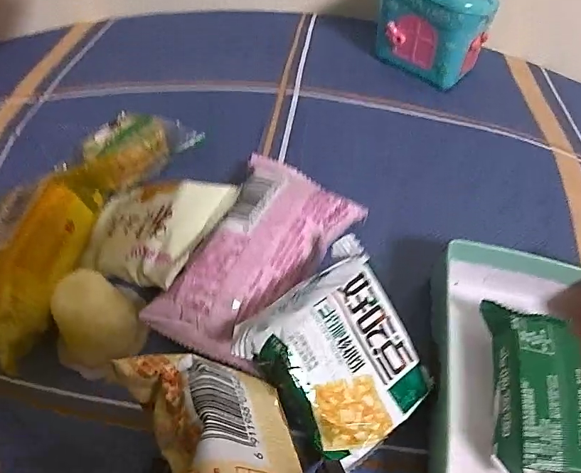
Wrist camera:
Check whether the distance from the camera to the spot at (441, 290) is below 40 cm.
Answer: yes
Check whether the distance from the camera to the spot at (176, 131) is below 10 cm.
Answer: no
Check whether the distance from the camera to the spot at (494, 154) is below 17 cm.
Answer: no
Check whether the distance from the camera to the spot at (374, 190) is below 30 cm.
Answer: yes
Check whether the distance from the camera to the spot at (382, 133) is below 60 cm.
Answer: yes
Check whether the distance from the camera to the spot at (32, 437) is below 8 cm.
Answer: no
